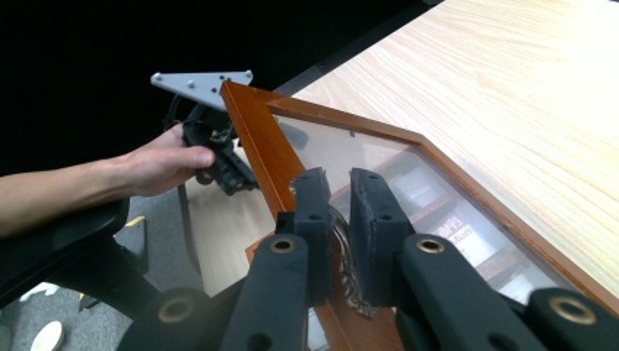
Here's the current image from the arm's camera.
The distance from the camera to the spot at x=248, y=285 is 0.060 m.
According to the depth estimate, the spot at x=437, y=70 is 0.431 m from the camera.
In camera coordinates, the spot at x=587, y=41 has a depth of 0.363 m.
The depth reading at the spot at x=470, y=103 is 0.375 m.
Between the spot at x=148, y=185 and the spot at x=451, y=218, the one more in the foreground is the spot at x=451, y=218.
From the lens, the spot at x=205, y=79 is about 0.295 m away.
